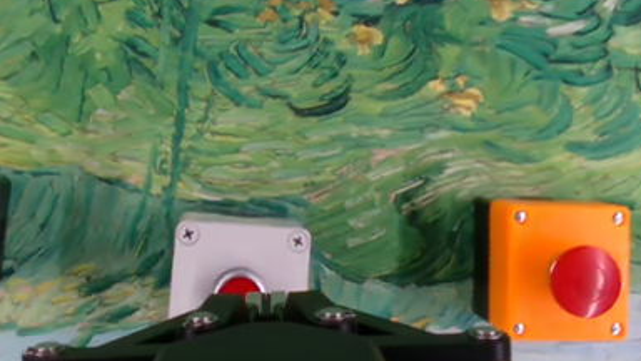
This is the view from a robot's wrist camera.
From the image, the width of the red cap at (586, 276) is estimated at 1.5 in.
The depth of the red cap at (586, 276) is 16.4 in.
